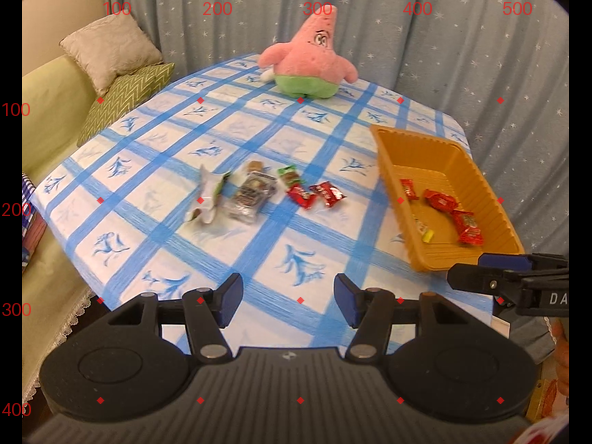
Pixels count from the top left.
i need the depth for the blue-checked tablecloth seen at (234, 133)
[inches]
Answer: 18 inches
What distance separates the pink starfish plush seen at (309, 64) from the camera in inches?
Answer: 19 inches
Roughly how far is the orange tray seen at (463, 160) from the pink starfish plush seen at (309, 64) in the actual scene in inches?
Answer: 15 inches
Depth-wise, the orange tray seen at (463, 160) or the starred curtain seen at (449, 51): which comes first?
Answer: the orange tray
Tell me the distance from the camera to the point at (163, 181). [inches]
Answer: 14 inches
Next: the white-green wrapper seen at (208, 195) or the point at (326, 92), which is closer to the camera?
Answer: the white-green wrapper seen at (208, 195)
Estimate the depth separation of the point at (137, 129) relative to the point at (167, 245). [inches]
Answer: 6 inches
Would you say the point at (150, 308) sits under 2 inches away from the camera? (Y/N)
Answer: N
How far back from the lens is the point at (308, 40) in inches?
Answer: 19 inches
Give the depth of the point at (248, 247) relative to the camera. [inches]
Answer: 12 inches
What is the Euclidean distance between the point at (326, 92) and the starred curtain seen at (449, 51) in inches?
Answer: 20 inches
